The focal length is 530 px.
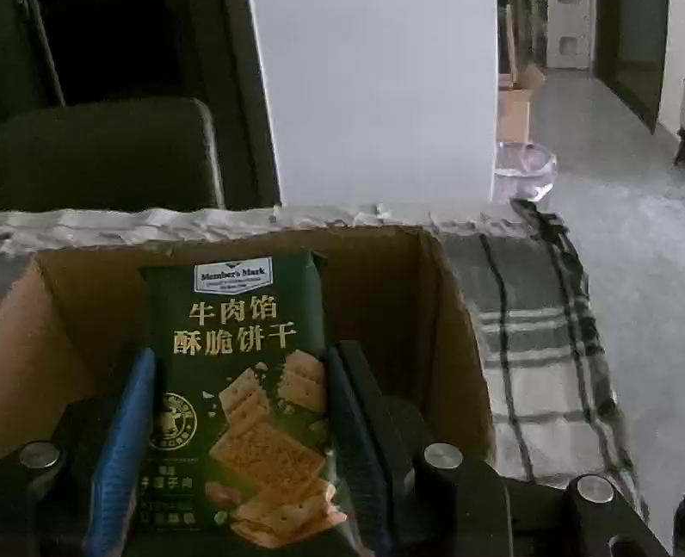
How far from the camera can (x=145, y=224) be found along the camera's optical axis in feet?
1.89

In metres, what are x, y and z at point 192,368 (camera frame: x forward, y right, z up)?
(0.115, -0.033, -0.021)

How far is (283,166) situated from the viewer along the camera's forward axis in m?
1.39

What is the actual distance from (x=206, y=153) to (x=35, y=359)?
40.1 cm

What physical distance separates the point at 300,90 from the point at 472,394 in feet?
3.85

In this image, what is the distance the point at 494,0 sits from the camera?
3.577ft

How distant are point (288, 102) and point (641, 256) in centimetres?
124.2

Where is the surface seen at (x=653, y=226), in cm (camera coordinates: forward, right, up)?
(169.5, 114.7, 14.5)

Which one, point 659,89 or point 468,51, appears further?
point 659,89

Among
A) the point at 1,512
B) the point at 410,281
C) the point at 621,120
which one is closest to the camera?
the point at 1,512

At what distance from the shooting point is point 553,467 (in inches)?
12.46

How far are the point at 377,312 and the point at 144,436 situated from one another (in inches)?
8.63

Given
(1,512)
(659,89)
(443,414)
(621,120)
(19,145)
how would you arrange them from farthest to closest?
(621,120) > (659,89) > (19,145) > (443,414) > (1,512)

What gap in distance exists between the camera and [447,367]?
0.25 meters

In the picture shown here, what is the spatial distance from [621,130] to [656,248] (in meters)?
0.98

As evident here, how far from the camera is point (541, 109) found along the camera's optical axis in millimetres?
2532

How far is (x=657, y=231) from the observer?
5.506 feet

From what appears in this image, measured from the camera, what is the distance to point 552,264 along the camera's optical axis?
1.528 feet

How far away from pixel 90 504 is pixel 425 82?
4.226ft

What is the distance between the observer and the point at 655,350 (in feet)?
4.21

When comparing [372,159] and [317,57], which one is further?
[372,159]

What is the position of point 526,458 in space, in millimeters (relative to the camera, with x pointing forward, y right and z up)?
(325, 125, -120)

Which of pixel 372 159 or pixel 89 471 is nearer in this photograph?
pixel 89 471
